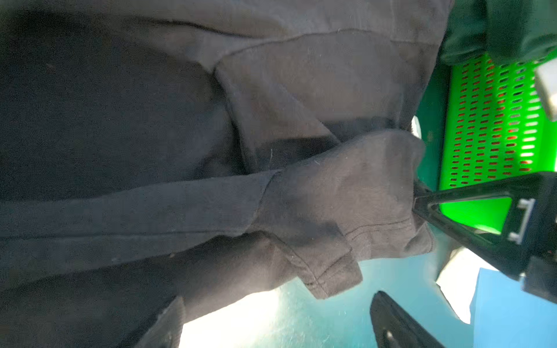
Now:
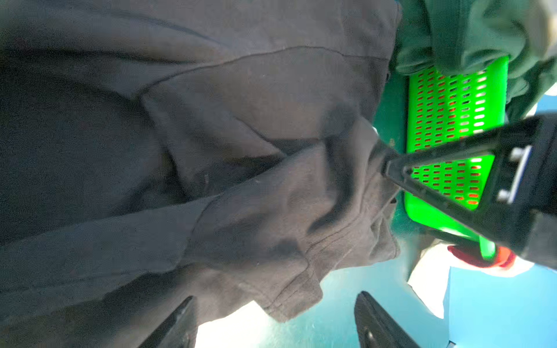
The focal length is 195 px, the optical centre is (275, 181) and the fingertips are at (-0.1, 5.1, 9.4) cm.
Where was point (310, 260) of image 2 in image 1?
[352, 244]
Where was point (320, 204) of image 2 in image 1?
[368, 193]
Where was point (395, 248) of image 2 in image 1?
[431, 242]
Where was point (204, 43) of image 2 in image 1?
[271, 19]
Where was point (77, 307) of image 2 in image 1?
[154, 260]
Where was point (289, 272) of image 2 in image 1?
[336, 252]
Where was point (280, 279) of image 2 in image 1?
[326, 257]
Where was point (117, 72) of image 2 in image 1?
[196, 44]
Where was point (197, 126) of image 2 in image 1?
[261, 101]
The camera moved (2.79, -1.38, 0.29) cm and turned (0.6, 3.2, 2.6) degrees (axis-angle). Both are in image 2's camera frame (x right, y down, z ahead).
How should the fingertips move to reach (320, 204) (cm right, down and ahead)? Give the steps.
In image 1: (368, 193)
Lens distortion: small
Without the rotation = (368, 193) rotated by (-0.6, -3.2, -2.6) degrees = (355, 191)
Disparity in x = 355 - 320 = 35 px
Pixels from centre = 355 - 275 = 80 px
Depth = (focal length * move right - pixels from centre * move ahead) / disparity = (195 * 2.79 - 80 * 0.29) / 35 = (544.05 - 23.2) / 35 = 520.85 / 35 = 14.9 cm
Right of the camera = (x - centre x) * depth / focal length = (320 - 275) * 14.9 / 195 = 3.4 cm
Down from the camera = (y - centre y) * depth / focal length = (204 - 181) * 14.9 / 195 = 1.8 cm
Offset = (right, down, depth) - fingertips = (3.4, 1.8, 14.9) - (-0.1, 5.1, 9.4) = (3.5, -3.3, 5.5) cm
Between the fingers? no
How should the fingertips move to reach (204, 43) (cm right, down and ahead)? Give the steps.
In image 1: (271, 19)
Lens distortion: small
Without the rotation = (271, 19) rotated by (-0.6, -3.2, -2.6) degrees = (253, 22)
Disparity in x = 253 - 204 = 49 px
Pixels from centre = 253 - 275 = -22 px
Depth = (focal length * move right - pixels from centre * move ahead) / disparity = (195 * 2.79 - (-22) * 0.29) / 49 = (544.05 - (-6.38)) / 49 = 550.43 / 49 = 11.2 cm
Right of the camera: about -4.1 cm
Down from the camera: about -7.4 cm
Offset = (right, down, depth) - fingertips = (-4.1, -7.4, 11.2) - (-0.1, 5.1, 9.4) = (-4.0, -12.5, 1.8) cm
Between the fingers? no
